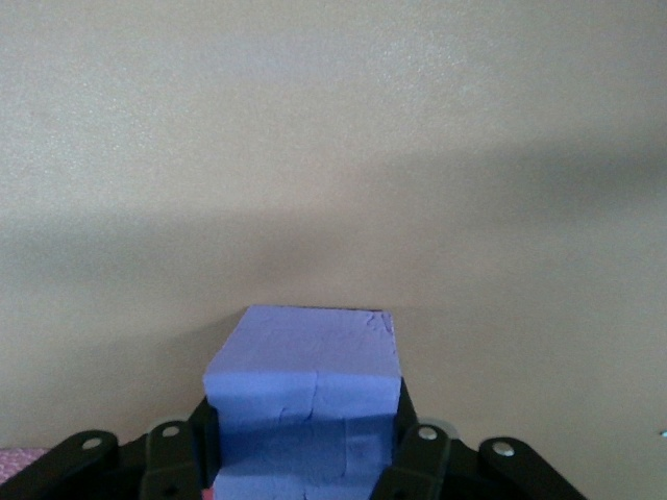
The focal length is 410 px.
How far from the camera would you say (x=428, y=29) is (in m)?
0.154

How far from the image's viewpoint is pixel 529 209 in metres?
0.173

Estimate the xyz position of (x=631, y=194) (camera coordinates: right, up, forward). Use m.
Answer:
(0.127, 0.026, 0.173)

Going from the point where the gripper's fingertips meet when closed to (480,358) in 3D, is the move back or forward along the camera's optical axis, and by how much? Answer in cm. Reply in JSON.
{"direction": "forward", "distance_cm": 2.5}

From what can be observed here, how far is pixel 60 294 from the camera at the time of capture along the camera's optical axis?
173 millimetres

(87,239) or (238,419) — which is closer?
(238,419)

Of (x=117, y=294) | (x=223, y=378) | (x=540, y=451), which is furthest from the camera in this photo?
(x=540, y=451)

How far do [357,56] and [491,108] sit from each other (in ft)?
0.188

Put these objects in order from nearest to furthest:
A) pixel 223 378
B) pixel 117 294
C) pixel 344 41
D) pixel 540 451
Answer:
1. pixel 223 378
2. pixel 344 41
3. pixel 117 294
4. pixel 540 451

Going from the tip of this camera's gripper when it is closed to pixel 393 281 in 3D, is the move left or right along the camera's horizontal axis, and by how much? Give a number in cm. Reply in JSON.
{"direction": "right", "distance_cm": 3.5}

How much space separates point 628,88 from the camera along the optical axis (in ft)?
0.531

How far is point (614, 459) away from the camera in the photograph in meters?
0.207

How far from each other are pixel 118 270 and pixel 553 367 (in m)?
0.204

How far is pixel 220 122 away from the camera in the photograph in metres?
0.159

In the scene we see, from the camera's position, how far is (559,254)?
0.178 meters

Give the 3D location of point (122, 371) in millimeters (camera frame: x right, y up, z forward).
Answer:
(-98, -53, 183)

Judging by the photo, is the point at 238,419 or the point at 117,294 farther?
the point at 117,294

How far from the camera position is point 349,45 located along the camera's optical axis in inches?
6.05

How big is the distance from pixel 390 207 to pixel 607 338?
122mm

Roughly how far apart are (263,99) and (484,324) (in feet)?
0.448

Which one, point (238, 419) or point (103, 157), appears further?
point (103, 157)

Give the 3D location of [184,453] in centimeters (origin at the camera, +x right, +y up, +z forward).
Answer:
(-3.8, -5.0, 10.1)

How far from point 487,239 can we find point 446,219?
2.0 cm

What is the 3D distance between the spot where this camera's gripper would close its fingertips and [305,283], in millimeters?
51

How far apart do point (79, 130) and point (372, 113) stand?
11.5cm

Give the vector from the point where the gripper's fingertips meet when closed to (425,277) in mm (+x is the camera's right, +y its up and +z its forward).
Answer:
(50, 52, 14)

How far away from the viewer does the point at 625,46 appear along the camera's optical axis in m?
0.158
